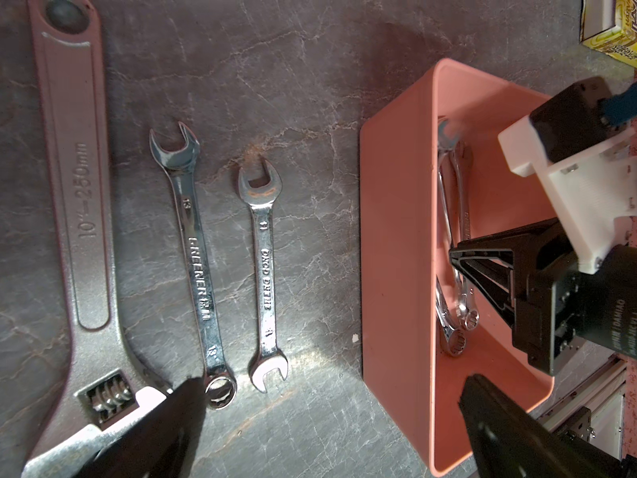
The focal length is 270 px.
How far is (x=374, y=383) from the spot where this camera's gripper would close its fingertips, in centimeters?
13.8

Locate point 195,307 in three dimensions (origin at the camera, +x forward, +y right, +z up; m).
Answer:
(0.173, -0.076, -0.040)

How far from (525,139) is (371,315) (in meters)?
0.15

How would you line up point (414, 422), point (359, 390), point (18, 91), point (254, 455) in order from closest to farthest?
1. point (18, 91)
2. point (414, 422)
3. point (254, 455)
4. point (359, 390)

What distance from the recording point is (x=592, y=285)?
0.15m

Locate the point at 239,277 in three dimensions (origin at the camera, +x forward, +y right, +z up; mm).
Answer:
(187, -53, -25)

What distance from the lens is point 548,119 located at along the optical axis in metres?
0.14

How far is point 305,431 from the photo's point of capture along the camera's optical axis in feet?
0.71

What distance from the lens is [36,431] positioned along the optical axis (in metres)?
0.15

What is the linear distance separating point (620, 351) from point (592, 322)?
0.02m

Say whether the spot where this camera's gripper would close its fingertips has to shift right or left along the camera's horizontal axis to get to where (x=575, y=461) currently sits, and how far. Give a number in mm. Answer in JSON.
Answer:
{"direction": "right", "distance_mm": 50}

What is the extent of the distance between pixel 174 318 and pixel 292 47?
187mm

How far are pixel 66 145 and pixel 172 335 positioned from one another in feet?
0.36

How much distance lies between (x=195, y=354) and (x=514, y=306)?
20.9cm

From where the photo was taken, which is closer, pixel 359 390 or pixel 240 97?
pixel 240 97

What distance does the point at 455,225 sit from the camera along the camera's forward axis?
0.27 meters

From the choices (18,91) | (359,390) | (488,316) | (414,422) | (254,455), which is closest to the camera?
(18,91)

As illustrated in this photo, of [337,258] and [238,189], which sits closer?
[238,189]

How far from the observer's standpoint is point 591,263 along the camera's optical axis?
143mm

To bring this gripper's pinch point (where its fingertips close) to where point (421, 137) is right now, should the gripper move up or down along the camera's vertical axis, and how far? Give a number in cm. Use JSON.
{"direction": "up", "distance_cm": 10.4}

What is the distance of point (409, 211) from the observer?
0.16 meters

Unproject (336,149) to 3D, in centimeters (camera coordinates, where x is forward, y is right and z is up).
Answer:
(21.0, 1.5, 6.6)

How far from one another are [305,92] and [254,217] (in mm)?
94

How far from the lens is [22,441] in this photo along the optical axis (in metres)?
0.15

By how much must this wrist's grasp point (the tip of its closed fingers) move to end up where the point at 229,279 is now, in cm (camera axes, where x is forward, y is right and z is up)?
(8.8, -6.5, 2.5)

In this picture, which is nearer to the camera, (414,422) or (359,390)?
(414,422)

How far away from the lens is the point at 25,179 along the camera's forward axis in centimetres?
13.9
